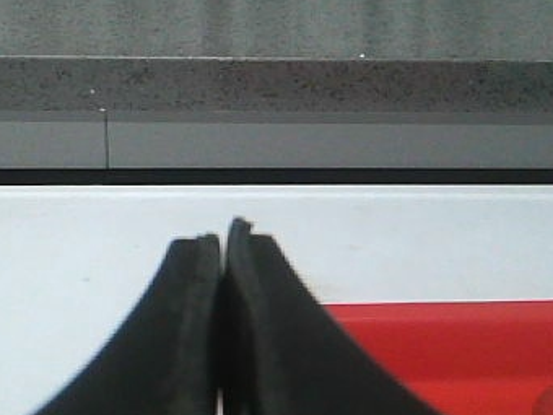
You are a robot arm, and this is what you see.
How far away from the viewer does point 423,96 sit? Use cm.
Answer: 55.2 cm
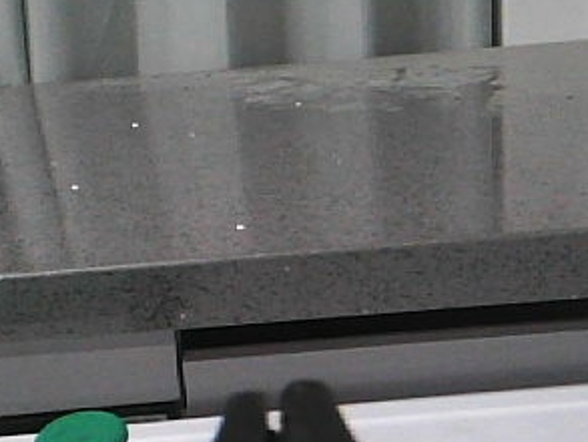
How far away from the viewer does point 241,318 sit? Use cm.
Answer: 53.6 cm
